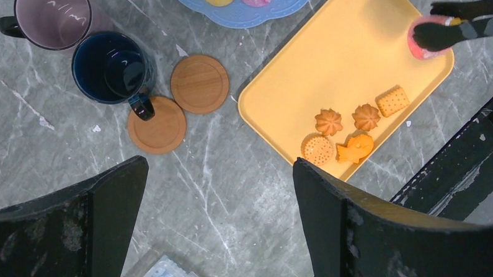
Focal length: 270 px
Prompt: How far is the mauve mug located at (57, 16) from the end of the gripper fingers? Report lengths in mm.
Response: 367 mm

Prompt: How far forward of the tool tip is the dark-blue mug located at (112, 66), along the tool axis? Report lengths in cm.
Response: 24.4 cm

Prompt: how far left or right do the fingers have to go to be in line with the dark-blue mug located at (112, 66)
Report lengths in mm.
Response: 172 mm to the left

